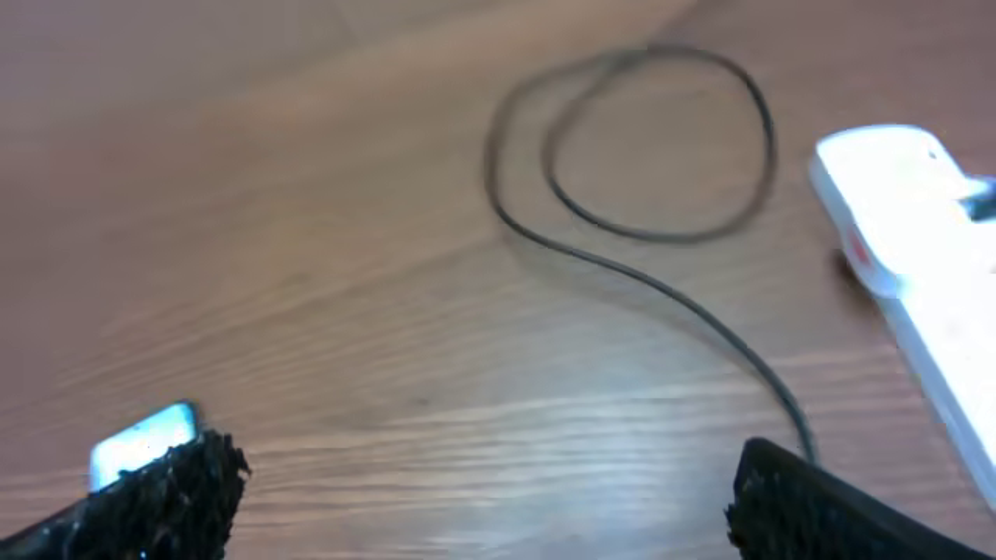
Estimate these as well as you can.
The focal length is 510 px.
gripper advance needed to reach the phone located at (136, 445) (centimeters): 19
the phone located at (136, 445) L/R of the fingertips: left
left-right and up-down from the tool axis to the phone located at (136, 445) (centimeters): left: 25 / down: 18
